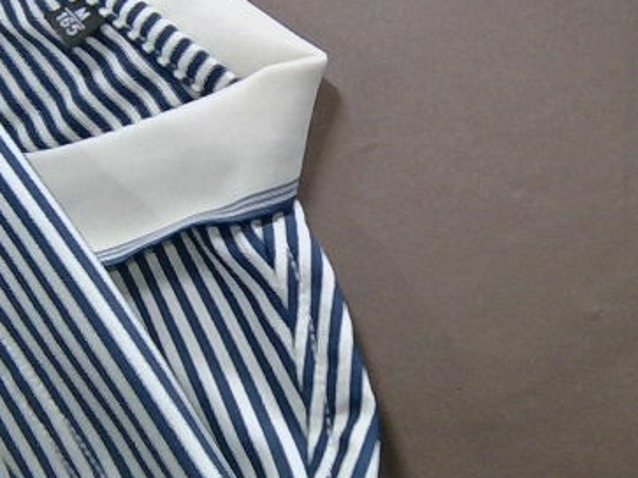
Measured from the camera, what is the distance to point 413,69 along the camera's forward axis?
0.733 ft

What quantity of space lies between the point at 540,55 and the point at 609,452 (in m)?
0.101

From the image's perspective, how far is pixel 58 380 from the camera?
7.51 inches

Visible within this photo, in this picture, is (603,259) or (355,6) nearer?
(603,259)

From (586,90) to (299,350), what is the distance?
98 mm

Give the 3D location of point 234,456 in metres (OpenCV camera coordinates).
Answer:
(-0.021, 0.053, 0.197)

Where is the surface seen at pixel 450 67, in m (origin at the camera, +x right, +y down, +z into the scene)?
(0.035, -0.046, 0.221)

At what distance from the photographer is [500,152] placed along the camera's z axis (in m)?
0.212

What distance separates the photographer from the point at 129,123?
0.238 metres

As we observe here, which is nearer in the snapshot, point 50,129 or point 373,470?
point 373,470

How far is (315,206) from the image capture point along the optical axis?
0.221 m

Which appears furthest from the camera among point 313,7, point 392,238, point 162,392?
point 313,7

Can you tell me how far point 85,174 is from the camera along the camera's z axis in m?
0.232

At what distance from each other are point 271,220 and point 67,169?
0.065 metres

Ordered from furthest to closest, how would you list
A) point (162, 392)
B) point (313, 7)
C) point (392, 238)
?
point (313, 7) > point (392, 238) > point (162, 392)

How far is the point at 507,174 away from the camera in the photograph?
0.689ft

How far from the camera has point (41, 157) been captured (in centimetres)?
23.7

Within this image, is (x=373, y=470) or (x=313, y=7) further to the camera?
(x=313, y=7)

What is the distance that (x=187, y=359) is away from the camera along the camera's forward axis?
0.684 feet

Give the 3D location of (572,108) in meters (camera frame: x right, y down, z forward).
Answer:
(0.064, -0.033, 0.210)

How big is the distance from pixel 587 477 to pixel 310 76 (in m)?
0.122

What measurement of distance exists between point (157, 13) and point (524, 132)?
11.0cm

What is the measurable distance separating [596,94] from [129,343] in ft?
0.431
